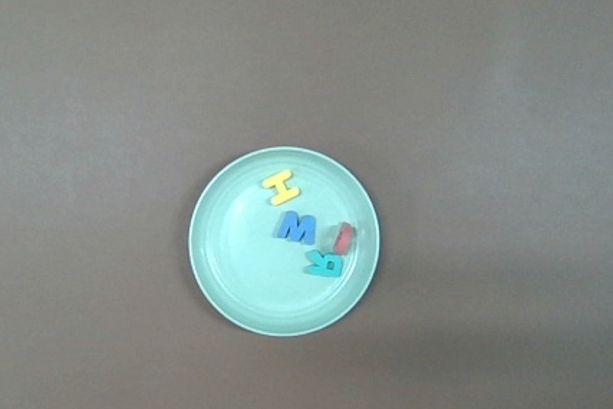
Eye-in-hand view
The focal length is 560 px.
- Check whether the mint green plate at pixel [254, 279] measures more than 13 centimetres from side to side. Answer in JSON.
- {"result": true}
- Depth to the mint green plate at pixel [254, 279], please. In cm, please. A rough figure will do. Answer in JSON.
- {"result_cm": 61}
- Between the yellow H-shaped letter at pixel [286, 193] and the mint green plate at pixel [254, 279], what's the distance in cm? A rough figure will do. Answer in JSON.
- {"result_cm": 10}
